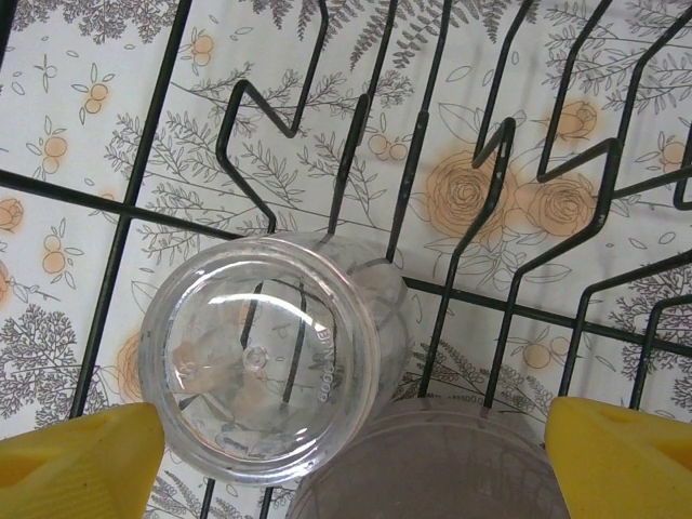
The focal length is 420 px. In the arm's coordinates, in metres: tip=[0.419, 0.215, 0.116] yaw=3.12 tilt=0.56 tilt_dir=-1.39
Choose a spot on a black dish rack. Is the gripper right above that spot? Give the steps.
Black dish rack: at (27, 186)
Where the gripper would land: (358, 409)
Error right in the picture ≈ -0.083 m
Error up in the picture ≈ 0.057 m
Picture right, in the arm's axes = (cos(yaw), sin(yaw)) = (cos(3.12), sin(3.12)) = (-1.000, 0.022)
Picture up, in the arm's axes = (-sin(yaw), cos(yaw)) = (-0.022, -1.000)
Move = error right × picture right + error up × picture up = -0.083 × (-1.000, 0.022) + 0.057 × (-0.022, -1.000) = (0.082, -0.059) m
Target = tip + move = (0.419, 0.215) + (0.082, -0.059) = (0.501, 0.156) m
Length of the move = √(0.082² + (-0.059)²) = 0.101 m
Lined up (within 0.02 m)? 0.101 ≥ 0.02, so no
